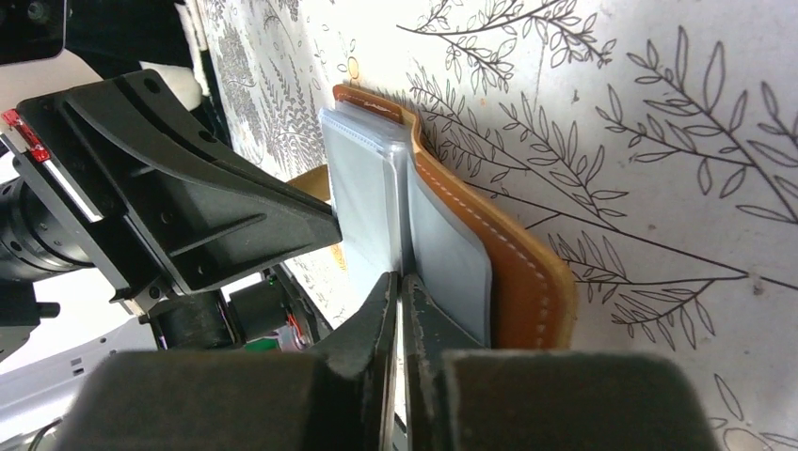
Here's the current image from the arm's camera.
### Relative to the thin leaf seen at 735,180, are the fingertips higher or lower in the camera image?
In the camera image, the fingertips appear lower than the thin leaf seen at 735,180.

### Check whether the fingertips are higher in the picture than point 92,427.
Yes.

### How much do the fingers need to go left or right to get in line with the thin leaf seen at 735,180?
Close to 57 mm to the right.

